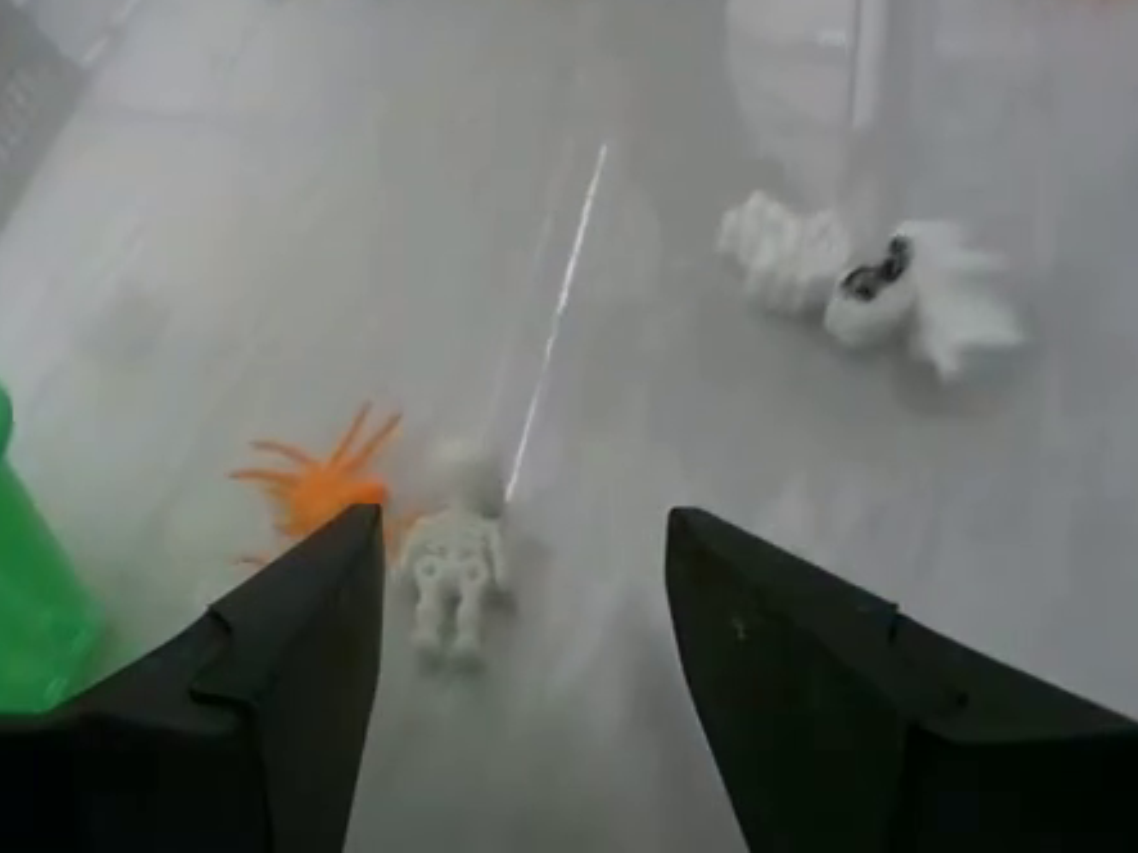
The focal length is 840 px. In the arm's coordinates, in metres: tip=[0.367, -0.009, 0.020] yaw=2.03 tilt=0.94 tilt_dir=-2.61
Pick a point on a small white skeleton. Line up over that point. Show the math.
Small white skeleton: at (453, 566)
Going straight down, the gripper lands at: (533, 605)
Offset right in the picture ≈ -0.012 m
Offset up in the picture ≈ 0.005 m
Picture right, in the arm's axes = (cos(yaw), sin(yaw)) = (cos(2.03), sin(2.03)) = (-0.443, 0.896)
Picture up, in the arm's axes = (-sin(yaw), cos(yaw)) = (-0.896, -0.443)
Move = offset right × picture right + offset up × picture up = -0.012 × (-0.443, 0.896) + 0.005 × (-0.896, -0.443) = (0.001, -0.013) m
Target = tip + move = (0.367, -0.009) + (0.001, -0.013) = (0.368, -0.022) m
Distance to move = √(0.001² + (-0.013)²) = 0.013 m
Lined up before moving (within 0.02 m)? 0.013 < 0.02, so yes
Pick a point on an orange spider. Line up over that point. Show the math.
Orange spider: at (309, 494)
Going straight down, the gripper lands at: (533, 605)
Offset right in the picture ≈ -0.037 m
Offset up in the picture ≈ 0.020 m
Picture right, in the arm's axes = (cos(yaw), sin(yaw)) = (cos(2.03), sin(2.03)) = (-0.443, 0.896)
Picture up, in the arm's axes = (-sin(yaw), cos(yaw)) = (-0.896, -0.443)
Move = offset right × picture right + offset up × picture up = -0.037 × (-0.443, 0.896) + 0.020 × (-0.896, -0.443) = (-0.002, -0.042) m
Target = tip + move = (0.367, -0.009) + (-0.002, -0.042) = (0.365, -0.051) m
Distance to move = √((-0.002)² + (-0.042)²) = 0.042 m
Lined up before moving (within 0.02 m)? 0.042 ≥ 0.02, so no
